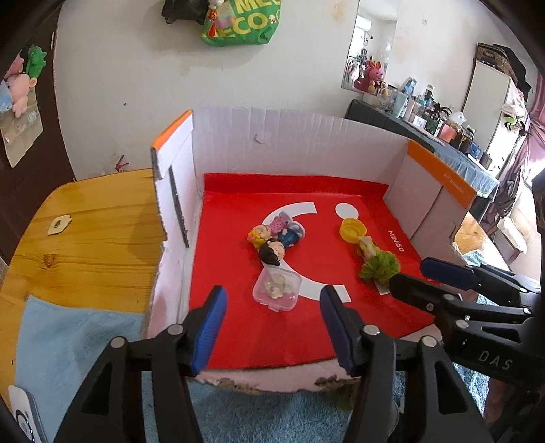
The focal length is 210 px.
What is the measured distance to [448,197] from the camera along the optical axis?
0.552 feet

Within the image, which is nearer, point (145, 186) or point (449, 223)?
point (449, 223)

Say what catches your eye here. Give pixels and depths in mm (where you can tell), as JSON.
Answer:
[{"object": "blue towel", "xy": [68, 341]}, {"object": "white card", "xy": [383, 288], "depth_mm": 178}, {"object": "yellow cap", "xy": [353, 230], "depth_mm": 220}, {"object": "red floor", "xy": [238, 324], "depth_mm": 144}, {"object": "wooden table", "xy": [85, 239]}, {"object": "small clear plastic case", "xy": [278, 289]}]

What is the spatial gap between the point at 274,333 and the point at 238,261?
0.073 m

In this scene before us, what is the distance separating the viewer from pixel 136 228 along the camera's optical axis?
0.206m

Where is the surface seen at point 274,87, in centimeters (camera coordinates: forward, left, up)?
(90.6, -0.6, 79.4)

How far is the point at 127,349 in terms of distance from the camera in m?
0.058

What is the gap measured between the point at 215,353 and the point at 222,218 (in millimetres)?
139

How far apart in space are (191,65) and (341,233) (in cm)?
109.0

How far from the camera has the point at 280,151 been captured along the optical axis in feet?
0.738

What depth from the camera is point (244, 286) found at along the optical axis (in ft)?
0.554

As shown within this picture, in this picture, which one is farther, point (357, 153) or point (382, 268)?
point (357, 153)

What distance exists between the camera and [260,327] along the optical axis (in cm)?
14.4

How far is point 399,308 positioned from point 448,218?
0.117 m

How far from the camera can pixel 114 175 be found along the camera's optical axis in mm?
278

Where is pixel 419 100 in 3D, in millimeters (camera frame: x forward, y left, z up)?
(853, -913, 852)

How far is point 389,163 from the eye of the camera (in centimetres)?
24.2

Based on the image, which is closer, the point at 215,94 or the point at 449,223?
the point at 449,223
